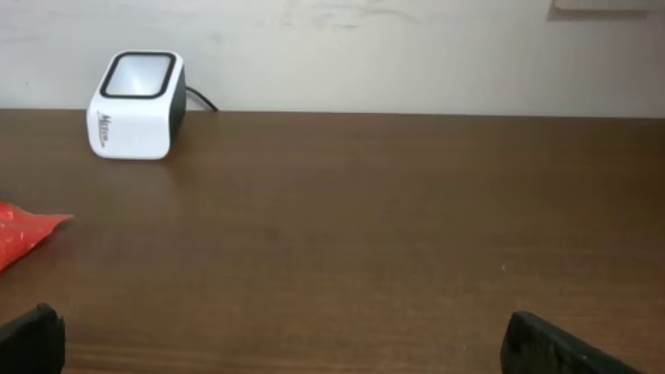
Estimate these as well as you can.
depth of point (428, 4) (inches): 23
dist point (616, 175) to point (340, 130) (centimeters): 30
